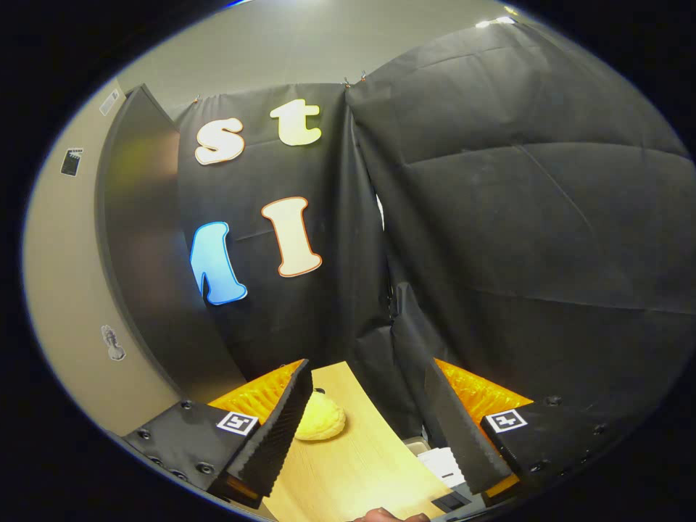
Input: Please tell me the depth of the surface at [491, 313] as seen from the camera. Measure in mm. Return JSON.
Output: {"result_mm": 479}
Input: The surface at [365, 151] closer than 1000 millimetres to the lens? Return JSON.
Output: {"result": true}
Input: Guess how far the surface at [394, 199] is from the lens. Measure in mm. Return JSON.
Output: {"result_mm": 670}
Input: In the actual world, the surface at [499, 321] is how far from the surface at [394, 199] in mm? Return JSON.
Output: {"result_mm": 491}
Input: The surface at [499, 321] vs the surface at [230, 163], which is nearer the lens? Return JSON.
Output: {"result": "surface at [499, 321]"}
